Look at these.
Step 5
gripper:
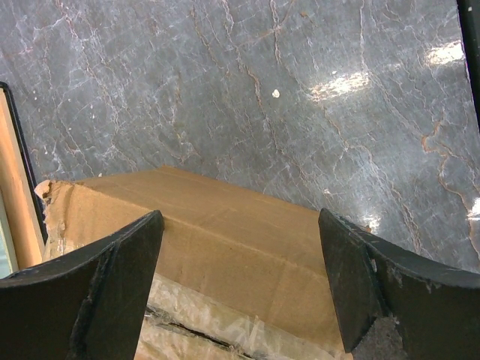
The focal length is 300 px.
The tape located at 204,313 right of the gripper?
No

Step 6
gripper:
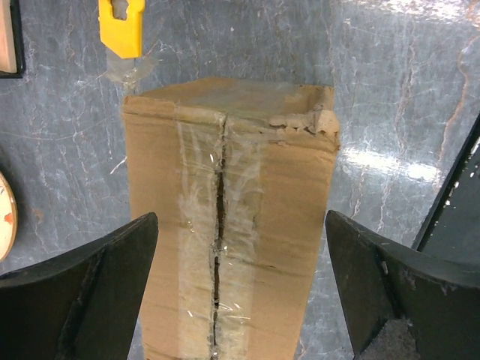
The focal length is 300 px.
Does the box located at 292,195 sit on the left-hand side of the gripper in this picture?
No

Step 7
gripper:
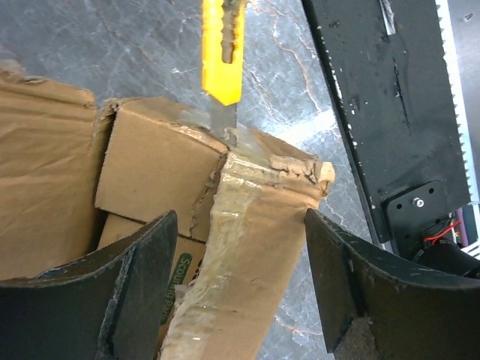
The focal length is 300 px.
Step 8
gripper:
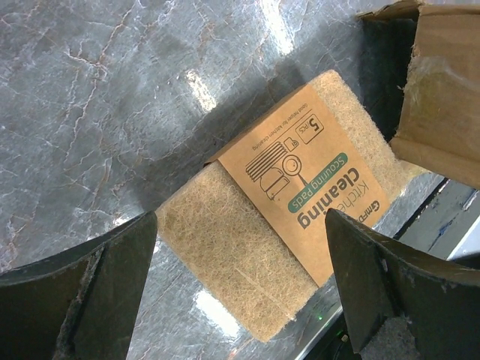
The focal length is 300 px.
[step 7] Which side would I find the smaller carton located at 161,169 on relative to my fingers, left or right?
left

